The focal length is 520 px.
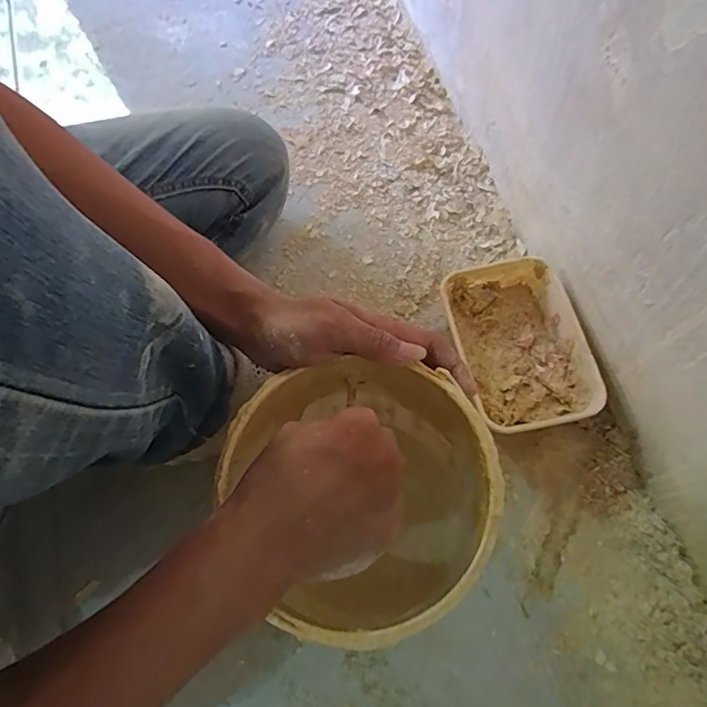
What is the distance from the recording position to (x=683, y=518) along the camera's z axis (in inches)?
17.61

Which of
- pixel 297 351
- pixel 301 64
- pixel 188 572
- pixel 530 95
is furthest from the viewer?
pixel 301 64

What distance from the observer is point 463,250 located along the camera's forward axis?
61.1cm

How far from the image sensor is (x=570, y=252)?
1.668 ft

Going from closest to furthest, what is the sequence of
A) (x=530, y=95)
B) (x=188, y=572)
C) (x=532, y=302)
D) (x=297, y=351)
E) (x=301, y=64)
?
(x=188, y=572) < (x=297, y=351) < (x=530, y=95) < (x=532, y=302) < (x=301, y=64)

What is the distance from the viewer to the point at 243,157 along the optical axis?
0.498m

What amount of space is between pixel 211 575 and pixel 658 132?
0.392 m

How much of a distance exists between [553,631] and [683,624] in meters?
0.105

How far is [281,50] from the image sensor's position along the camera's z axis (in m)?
0.767

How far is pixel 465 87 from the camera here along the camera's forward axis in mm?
652

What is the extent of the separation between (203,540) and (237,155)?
1.207ft

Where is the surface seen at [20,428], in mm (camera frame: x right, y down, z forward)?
(-102, 23, 161)

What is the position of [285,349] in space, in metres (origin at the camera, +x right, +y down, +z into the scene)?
(-0.046, -0.003, 0.356)

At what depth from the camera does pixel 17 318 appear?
0.143m

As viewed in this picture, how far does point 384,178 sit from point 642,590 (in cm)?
52.0

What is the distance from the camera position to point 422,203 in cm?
63.9

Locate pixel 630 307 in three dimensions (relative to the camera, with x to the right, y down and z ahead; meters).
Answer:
(0.233, -0.039, 0.440)

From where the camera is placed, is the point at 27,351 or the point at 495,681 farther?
the point at 495,681

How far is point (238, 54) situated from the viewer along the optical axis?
76.7cm

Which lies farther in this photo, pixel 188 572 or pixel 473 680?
pixel 473 680

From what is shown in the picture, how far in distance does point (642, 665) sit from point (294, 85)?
30.56 inches

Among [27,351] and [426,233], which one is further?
[426,233]

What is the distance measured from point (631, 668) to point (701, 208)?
1.226 feet
